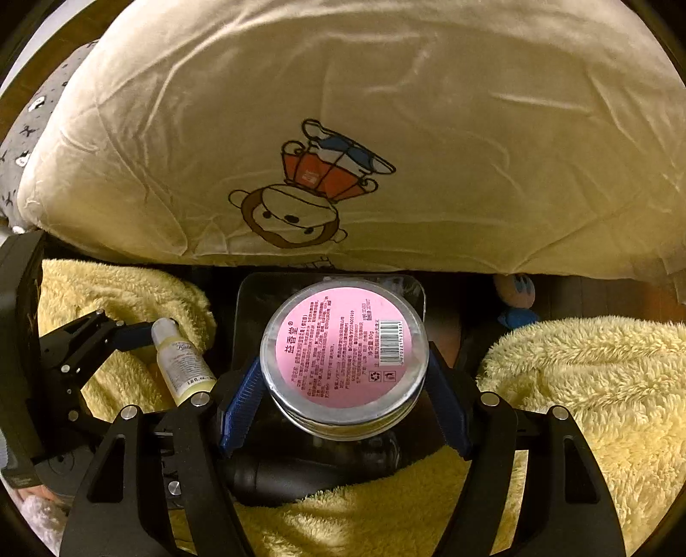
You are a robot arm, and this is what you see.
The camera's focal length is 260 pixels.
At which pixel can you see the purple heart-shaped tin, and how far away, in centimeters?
can't see any purple heart-shaped tin
